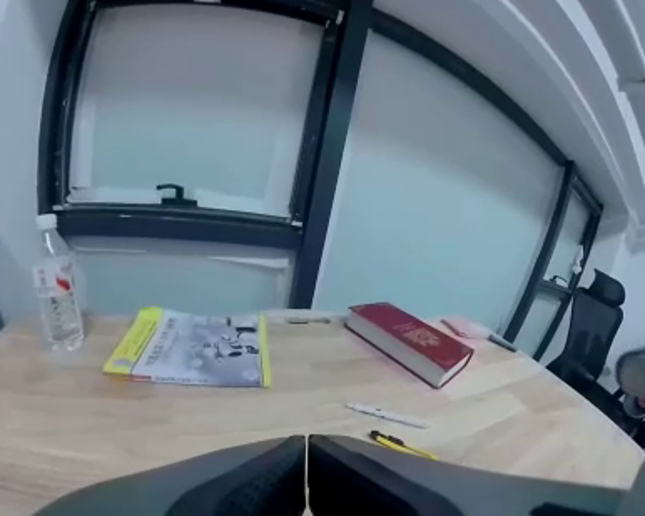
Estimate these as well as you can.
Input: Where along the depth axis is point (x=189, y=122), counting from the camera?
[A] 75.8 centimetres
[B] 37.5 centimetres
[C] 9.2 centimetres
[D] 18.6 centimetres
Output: A
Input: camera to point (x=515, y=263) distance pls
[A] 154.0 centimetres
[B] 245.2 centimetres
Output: A
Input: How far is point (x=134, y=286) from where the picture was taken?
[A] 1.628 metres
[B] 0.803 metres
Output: B
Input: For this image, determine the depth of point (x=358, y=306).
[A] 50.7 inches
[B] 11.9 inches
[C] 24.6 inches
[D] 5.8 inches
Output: C
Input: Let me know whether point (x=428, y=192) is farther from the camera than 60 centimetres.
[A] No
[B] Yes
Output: B
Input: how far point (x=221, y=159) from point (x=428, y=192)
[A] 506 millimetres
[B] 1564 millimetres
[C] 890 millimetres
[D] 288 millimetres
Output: C
